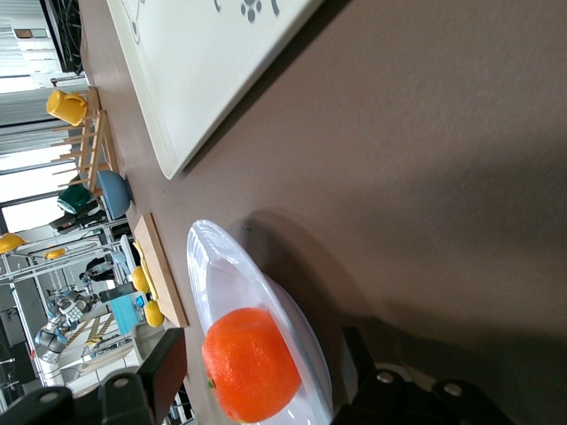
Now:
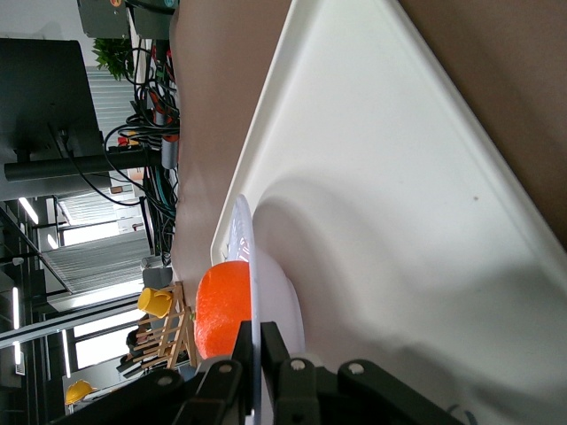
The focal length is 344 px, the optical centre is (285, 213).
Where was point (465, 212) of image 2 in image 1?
out of view
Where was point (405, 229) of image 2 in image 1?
out of view
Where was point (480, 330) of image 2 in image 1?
out of view
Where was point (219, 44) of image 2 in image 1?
out of view
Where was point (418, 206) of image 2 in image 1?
out of view
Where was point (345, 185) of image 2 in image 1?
out of view
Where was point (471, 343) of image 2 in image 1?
out of view
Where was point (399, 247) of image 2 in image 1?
out of view
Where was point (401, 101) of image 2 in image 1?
out of view
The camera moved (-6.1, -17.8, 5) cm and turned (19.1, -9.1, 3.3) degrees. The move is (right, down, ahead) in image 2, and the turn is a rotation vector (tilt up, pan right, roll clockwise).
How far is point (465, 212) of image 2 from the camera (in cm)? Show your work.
Same point in image 1: out of view, so can't triangulate
Depth ≈ 10.8 cm
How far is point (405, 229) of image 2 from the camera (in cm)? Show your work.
Same point in image 1: out of view, so can't triangulate
Depth ≈ 13.3 cm
